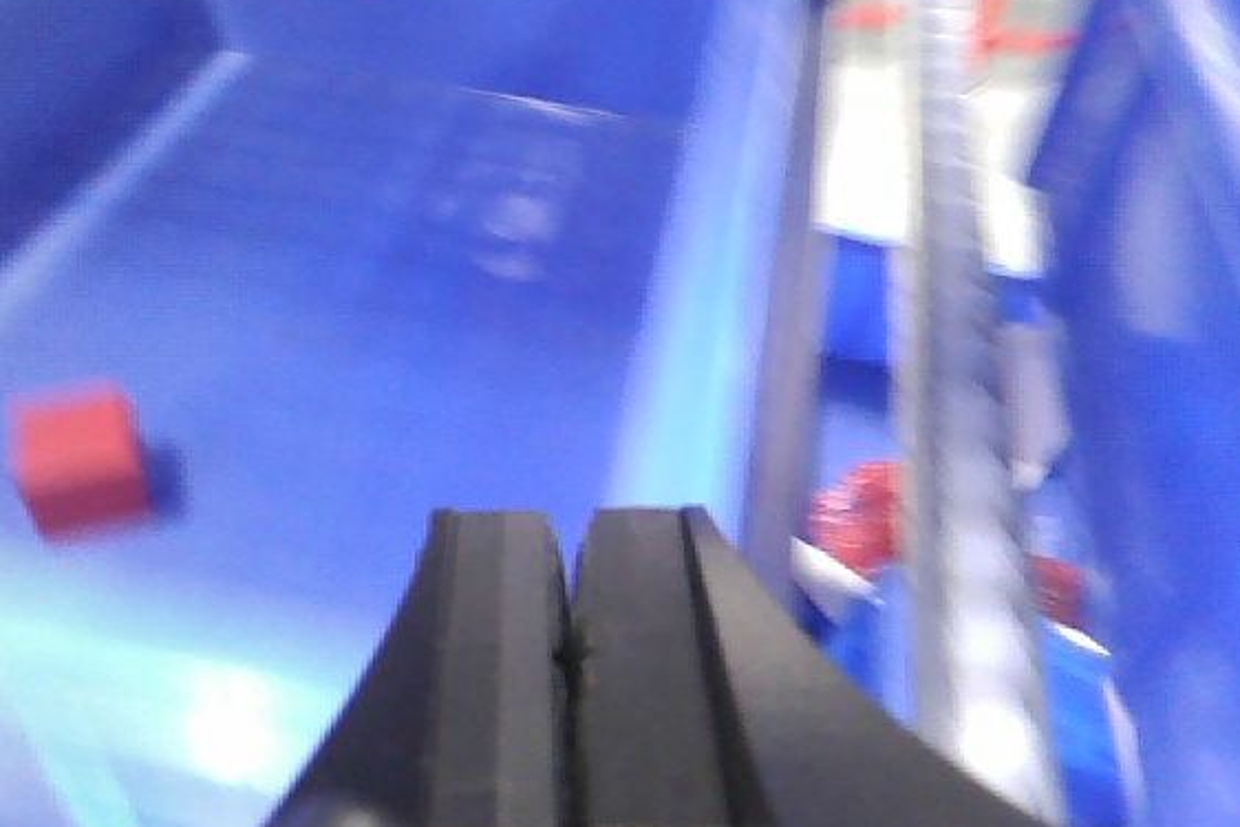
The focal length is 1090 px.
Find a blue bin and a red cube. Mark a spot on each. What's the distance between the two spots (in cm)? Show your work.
Blue bin: pixel (1150, 168), depth ≈ 40.2 cm
Red cube: pixel (76, 453), depth ≈ 36.4 cm
Difference across the image ≈ 38.8 cm
Depth difference = 40.2 - 36.4 = 3.8 cm
Total distance = √(difference across the image² + depth difference²) = √(38.8² + 3.8²) = 39.0 cm
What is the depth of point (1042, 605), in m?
0.41
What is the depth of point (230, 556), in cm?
37.4
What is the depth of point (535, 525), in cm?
10.7
